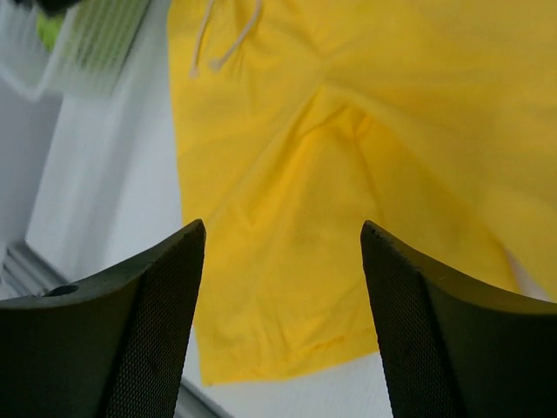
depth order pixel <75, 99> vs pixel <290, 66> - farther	pixel <75, 99>
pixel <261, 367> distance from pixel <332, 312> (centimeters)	9.5
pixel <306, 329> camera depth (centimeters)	30.6
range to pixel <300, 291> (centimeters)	31.5
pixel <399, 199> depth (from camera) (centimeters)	28.5
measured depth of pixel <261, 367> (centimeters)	32.5
